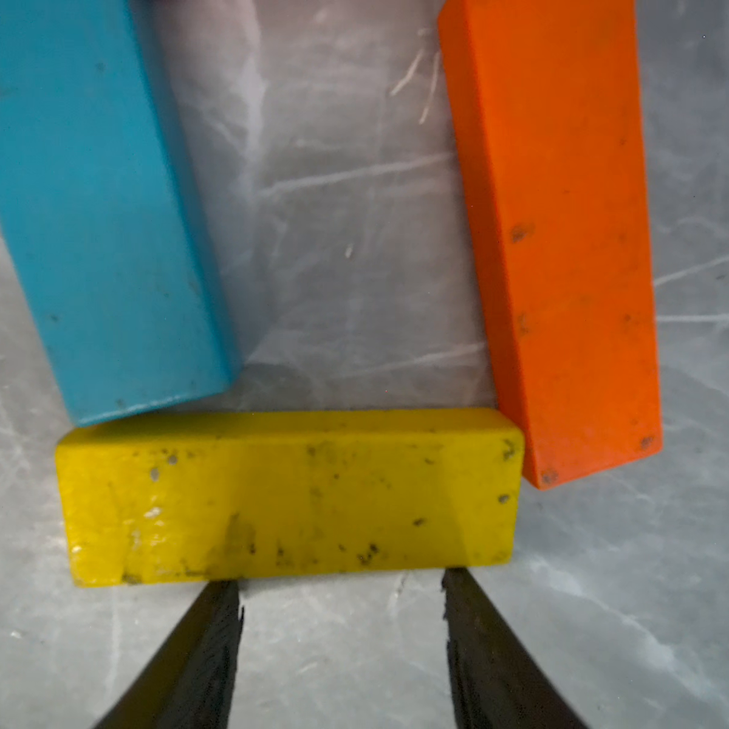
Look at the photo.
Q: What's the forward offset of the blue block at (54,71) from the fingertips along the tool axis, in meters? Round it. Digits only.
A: 0.01
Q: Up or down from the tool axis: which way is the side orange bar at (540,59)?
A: up
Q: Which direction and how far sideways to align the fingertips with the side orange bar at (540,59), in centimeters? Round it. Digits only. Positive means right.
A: +3
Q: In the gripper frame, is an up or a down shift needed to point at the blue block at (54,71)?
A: up
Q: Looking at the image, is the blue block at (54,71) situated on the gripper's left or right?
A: left
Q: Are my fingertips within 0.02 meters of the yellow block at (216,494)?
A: no
